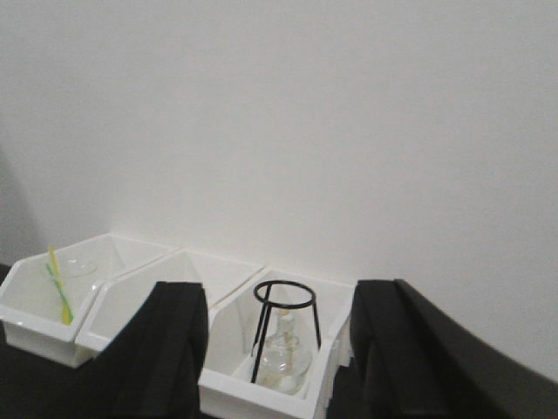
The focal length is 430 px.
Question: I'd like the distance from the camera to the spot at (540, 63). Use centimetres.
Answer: approximately 52.6 centimetres

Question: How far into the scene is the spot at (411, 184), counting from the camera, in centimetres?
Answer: approximately 59.6 centimetres

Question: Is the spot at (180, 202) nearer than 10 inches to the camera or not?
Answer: no

